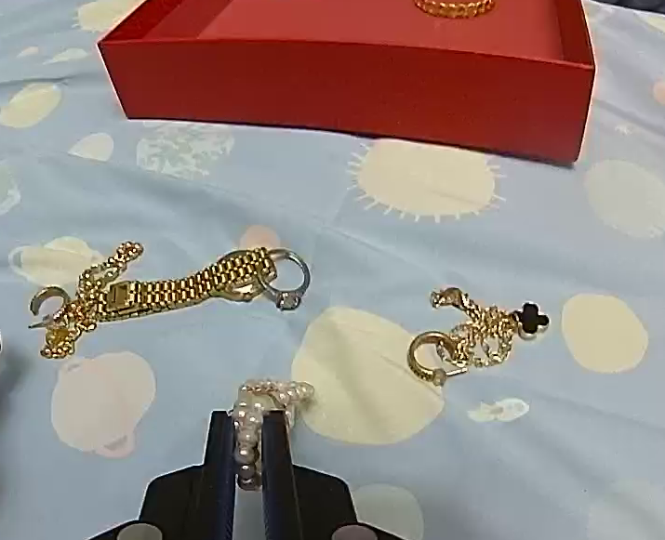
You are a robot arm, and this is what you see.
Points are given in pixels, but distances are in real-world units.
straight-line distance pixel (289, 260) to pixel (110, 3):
33.3 centimetres
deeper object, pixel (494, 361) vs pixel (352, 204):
pixel (352, 204)
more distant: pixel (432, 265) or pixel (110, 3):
pixel (110, 3)
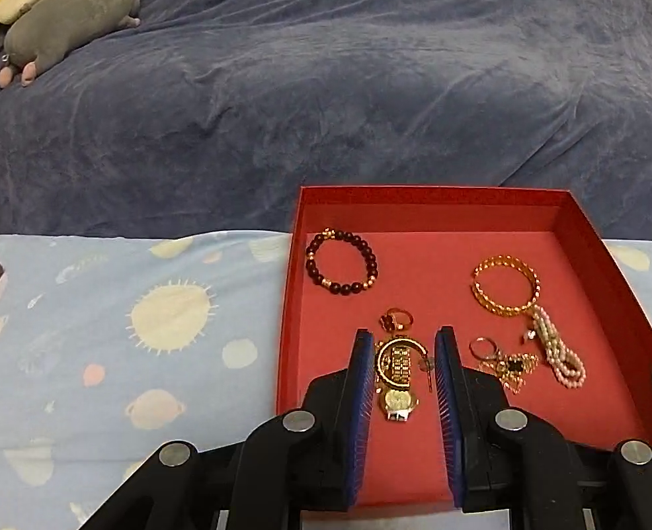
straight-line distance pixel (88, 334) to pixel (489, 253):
34.0 centimetres
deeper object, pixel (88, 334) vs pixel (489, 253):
pixel (489, 253)
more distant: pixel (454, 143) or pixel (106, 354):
pixel (454, 143)
